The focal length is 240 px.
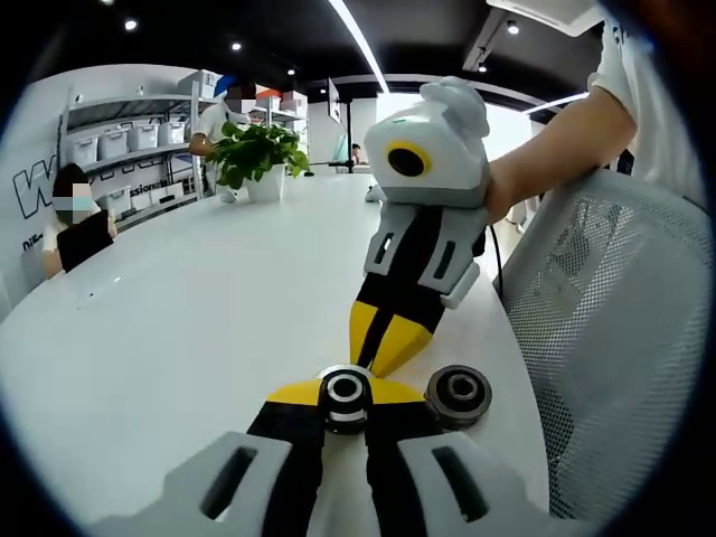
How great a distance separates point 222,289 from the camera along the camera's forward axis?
0.250 metres

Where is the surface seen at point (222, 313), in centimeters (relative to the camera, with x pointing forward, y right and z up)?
(20.9, -13.2, -4.2)

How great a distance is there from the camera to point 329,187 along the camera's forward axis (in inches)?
39.80

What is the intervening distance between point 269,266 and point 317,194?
61.3cm

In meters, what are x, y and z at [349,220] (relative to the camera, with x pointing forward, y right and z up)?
(0.500, -0.008, 0.109)

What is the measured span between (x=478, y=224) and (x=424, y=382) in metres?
0.110

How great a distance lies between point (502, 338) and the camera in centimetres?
17.4

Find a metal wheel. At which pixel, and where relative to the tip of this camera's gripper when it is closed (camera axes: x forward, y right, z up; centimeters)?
[344,391], offset (0.9, -0.9, -1.1)

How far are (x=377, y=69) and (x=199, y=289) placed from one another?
462.0 cm

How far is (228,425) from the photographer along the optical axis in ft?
0.352

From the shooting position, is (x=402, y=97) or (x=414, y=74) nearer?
(x=414, y=74)

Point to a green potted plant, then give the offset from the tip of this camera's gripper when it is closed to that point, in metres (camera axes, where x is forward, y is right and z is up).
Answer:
[256,157], offset (0.533, -0.313, 0.426)

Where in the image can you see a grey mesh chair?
(611, 326)

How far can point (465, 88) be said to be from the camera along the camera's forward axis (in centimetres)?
9.5

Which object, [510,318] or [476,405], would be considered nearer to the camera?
[476,405]

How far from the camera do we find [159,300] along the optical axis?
0.221 meters

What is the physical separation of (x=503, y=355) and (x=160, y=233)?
2.580ft

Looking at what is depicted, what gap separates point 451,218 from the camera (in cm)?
14.3

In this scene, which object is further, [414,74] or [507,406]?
[414,74]

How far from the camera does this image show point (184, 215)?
69.6cm
